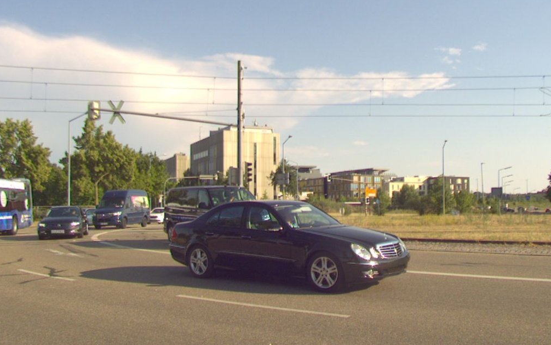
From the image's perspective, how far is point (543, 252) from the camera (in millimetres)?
13980

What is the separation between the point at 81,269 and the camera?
1304 centimetres

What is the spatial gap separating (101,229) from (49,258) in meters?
19.3

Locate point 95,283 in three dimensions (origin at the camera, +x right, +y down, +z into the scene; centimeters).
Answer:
(-342, 205, 1039)

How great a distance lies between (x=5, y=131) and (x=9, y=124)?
0.74 metres

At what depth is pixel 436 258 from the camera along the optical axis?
1376cm

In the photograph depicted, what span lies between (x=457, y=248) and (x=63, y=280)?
1064cm

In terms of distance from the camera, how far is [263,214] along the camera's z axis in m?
10.7

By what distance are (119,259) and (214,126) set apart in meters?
14.0

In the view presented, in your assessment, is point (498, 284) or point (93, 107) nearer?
point (498, 284)

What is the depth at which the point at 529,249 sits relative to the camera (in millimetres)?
14908

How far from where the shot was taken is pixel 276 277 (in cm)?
882

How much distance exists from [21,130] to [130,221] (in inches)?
715

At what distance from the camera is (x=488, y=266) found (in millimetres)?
11911

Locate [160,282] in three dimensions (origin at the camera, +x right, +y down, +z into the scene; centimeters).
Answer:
(-217, 203, 1036)

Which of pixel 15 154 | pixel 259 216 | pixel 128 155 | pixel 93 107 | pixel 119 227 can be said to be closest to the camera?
pixel 259 216

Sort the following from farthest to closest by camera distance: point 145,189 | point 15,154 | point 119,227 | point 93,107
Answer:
point 145,189 → point 15,154 → point 119,227 → point 93,107

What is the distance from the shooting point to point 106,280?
10.7 metres

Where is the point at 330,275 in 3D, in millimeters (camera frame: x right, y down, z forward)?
(856, 1543, 8405)

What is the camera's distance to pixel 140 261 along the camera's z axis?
1493 cm

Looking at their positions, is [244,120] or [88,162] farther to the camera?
[88,162]

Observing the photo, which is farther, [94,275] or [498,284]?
[94,275]

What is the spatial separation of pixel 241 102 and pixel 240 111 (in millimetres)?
4967
